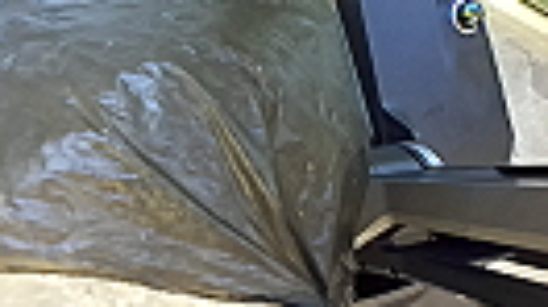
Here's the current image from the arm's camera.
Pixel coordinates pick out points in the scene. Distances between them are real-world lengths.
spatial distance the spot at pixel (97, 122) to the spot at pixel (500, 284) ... 18.4 centimetres.
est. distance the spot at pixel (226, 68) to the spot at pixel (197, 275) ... 8.7 centimetres.
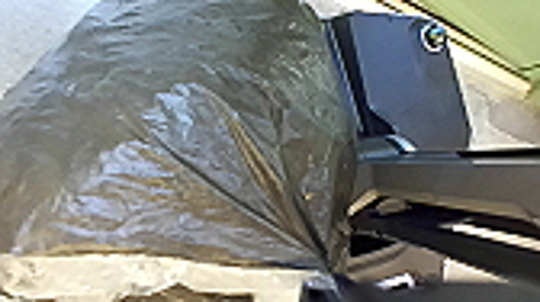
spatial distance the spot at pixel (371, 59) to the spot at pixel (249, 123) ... 45.8 centimetres.
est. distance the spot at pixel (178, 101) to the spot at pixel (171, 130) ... 1.6 centimetres.
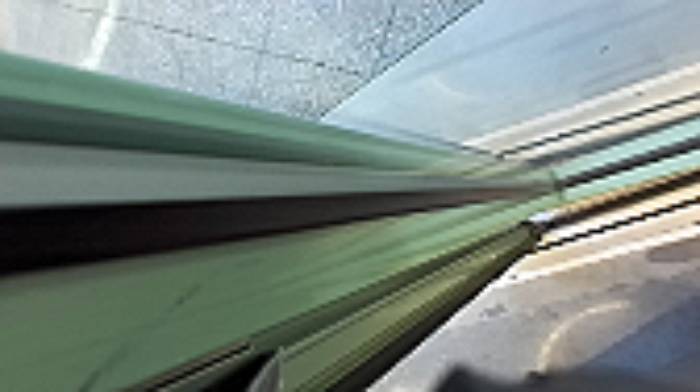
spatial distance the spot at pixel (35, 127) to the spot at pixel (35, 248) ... 5.7 centimetres.
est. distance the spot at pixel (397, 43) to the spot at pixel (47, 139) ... 98.7 centimetres.
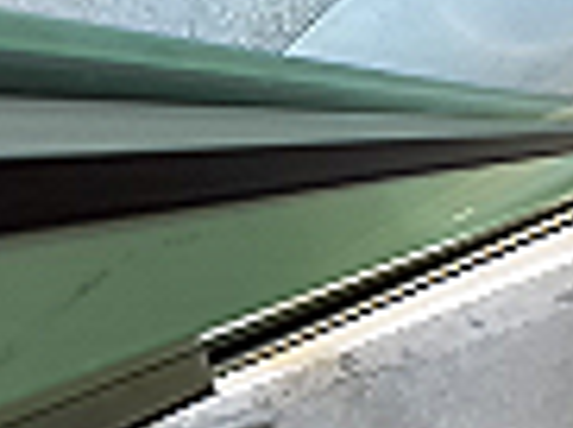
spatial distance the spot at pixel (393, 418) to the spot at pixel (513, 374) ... 30.1 centimetres.
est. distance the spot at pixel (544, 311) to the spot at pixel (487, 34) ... 49.8 centimetres.
